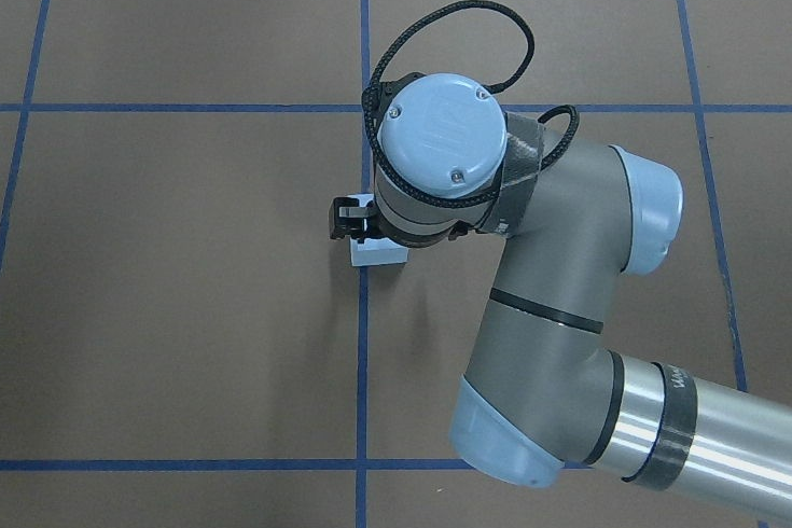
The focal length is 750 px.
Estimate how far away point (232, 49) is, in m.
0.929
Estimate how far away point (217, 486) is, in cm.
75.2
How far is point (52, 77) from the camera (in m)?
0.905
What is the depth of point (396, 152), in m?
0.448
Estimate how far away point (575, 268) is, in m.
0.462
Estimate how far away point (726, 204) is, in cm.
86.0
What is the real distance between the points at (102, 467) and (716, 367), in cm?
64.0
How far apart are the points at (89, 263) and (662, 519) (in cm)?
65.1
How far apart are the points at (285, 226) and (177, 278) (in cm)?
13.0
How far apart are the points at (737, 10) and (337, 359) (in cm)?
66.1
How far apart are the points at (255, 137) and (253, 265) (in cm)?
15.6
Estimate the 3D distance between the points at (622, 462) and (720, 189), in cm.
49.8
